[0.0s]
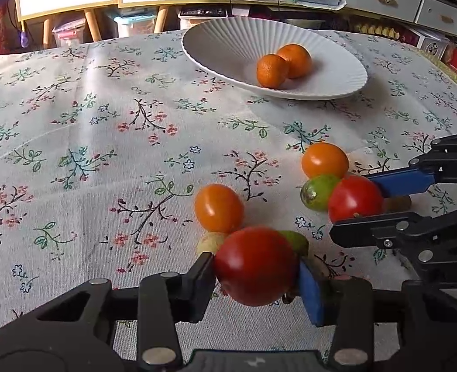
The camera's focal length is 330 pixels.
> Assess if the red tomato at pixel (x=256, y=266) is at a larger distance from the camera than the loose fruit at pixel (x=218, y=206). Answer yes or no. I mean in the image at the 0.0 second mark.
No
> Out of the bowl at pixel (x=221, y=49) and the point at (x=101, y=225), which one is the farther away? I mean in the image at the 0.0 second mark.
The bowl at pixel (x=221, y=49)
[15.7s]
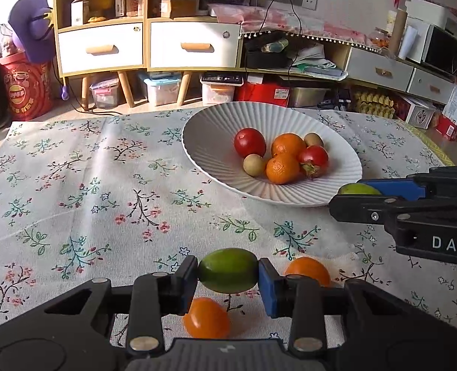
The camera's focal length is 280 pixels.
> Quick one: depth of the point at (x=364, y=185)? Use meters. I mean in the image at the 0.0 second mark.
About 0.182 m
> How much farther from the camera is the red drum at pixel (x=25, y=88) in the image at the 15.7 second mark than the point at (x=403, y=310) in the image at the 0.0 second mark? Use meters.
0.865 m
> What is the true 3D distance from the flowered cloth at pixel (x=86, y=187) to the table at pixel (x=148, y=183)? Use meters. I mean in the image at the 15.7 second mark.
About 0.071 m
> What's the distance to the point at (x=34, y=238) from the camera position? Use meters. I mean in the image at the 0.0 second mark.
About 0.193 m
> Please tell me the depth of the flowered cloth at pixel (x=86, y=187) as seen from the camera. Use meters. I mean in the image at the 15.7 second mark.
About 0.277 m
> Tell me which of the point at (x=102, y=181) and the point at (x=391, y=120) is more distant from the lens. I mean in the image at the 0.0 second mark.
The point at (x=391, y=120)
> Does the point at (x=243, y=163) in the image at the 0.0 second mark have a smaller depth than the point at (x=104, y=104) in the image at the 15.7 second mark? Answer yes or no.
Yes
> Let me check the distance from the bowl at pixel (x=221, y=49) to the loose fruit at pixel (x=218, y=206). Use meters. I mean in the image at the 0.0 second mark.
About 0.235 m
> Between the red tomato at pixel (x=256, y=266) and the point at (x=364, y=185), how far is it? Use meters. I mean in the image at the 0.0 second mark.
About 0.089 m
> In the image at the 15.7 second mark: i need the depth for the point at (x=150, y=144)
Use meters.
About 0.347 m
